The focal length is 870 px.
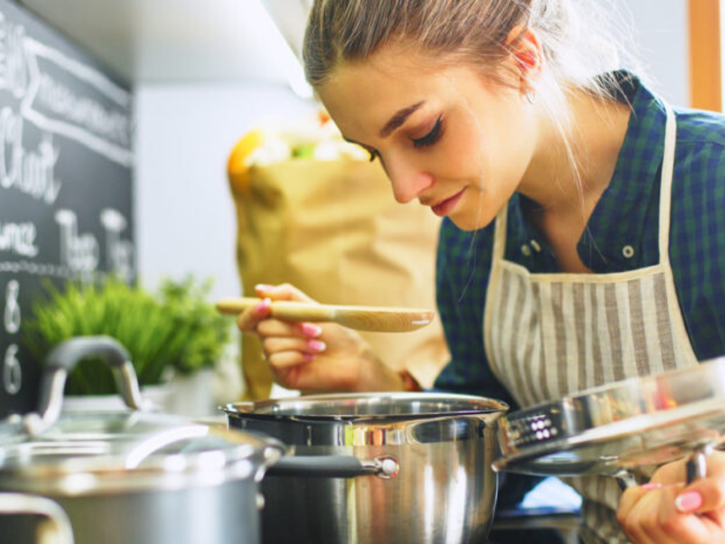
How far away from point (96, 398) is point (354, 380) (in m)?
0.48

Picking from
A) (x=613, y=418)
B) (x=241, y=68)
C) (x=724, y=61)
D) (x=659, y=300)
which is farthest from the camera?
(x=241, y=68)

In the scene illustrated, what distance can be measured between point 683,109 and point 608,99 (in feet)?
0.26

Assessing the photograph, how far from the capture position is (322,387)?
105 cm

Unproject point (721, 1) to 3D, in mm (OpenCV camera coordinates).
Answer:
(517, -390, 1278)

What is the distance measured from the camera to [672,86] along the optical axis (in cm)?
135

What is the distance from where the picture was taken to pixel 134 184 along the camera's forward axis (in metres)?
2.02

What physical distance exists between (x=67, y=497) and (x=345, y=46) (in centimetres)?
50

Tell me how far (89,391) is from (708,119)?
986 mm

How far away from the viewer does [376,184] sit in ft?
4.59

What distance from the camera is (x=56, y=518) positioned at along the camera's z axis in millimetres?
435

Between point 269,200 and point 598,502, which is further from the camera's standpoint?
point 269,200

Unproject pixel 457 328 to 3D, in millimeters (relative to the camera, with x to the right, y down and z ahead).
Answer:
(123, 73, 1137)

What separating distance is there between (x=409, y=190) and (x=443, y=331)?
433 mm

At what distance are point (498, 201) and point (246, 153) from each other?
689 mm

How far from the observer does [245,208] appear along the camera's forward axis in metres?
1.46

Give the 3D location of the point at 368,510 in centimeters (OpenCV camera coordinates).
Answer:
(0, 18, 67)

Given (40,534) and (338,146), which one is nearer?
(40,534)

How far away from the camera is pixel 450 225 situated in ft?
3.73

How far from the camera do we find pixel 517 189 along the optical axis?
99 cm

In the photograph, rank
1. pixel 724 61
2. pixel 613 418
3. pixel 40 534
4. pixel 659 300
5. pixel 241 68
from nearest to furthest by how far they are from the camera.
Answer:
pixel 40 534 → pixel 613 418 → pixel 659 300 → pixel 724 61 → pixel 241 68

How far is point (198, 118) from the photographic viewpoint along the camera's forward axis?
2093mm

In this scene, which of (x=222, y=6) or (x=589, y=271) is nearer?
(x=589, y=271)
